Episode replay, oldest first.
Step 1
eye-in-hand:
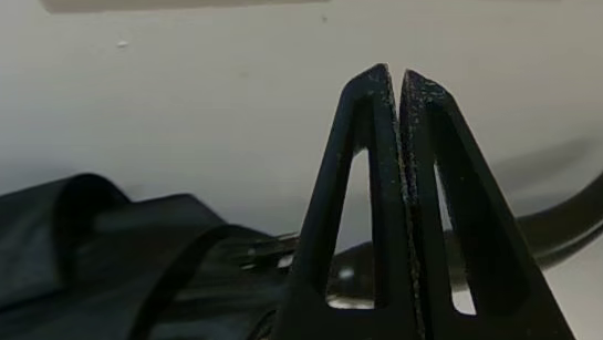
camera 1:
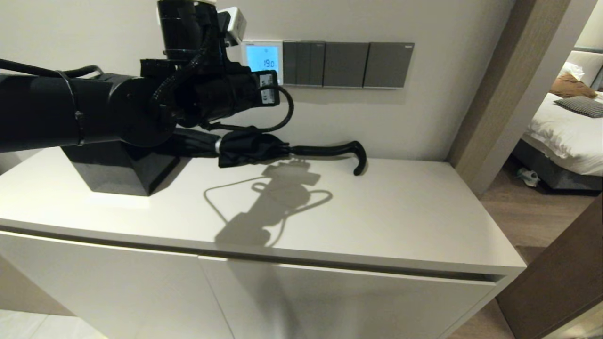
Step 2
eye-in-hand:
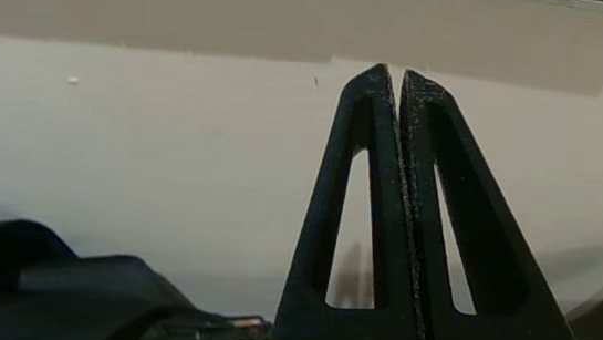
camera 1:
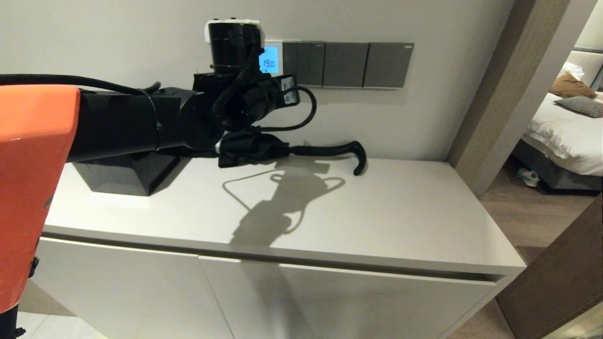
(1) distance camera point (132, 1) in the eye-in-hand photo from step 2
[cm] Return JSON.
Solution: {"result_cm": 17.1}
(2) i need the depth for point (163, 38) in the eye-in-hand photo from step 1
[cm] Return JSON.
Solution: {"result_cm": 22.8}
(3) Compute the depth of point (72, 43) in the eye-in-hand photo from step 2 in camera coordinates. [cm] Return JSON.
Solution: {"result_cm": 17.9}
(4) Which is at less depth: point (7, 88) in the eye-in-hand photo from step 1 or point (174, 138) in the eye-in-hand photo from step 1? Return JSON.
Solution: {"result": "point (7, 88) in the eye-in-hand photo from step 1"}
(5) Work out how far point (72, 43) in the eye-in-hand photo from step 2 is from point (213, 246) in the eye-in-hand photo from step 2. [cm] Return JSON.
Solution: {"result_cm": 10.3}
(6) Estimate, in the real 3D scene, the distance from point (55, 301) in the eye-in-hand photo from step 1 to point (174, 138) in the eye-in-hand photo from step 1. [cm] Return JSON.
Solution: {"result_cm": 7.3}
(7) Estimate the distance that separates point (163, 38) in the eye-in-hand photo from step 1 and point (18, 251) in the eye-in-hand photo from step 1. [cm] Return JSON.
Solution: {"result_cm": 7.8}
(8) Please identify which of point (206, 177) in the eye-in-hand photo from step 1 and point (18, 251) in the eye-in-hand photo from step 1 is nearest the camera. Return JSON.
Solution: {"result": "point (18, 251) in the eye-in-hand photo from step 1"}
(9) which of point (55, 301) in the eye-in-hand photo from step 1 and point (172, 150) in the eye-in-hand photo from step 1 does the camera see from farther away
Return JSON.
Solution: {"result": "point (172, 150) in the eye-in-hand photo from step 1"}
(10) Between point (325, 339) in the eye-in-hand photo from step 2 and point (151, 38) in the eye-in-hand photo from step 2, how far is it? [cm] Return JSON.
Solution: {"result_cm": 11.9}
